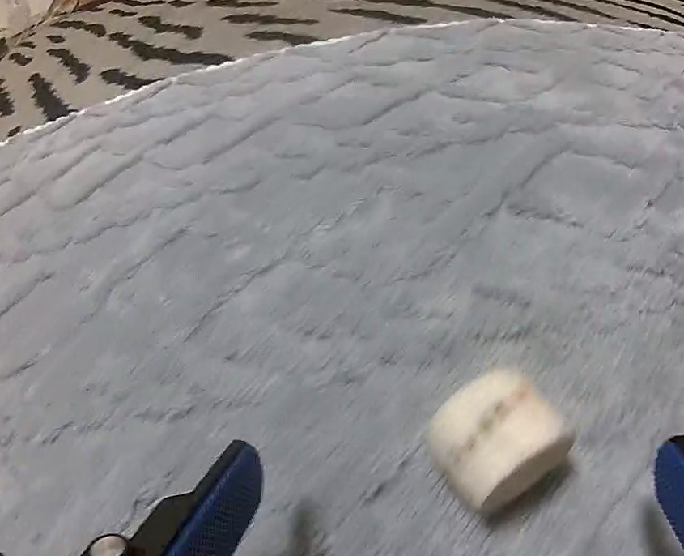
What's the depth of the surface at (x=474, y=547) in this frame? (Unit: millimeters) About 118 millimeters from the camera.
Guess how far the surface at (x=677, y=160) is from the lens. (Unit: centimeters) 22.2 centimeters.
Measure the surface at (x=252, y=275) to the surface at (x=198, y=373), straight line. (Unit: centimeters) Around 4.9 centimeters, point to point.
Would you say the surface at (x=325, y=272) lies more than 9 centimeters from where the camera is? Yes.
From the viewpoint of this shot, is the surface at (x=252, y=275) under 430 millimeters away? Yes.
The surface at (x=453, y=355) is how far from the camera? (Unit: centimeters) I'd estimate 16.3 centimeters.
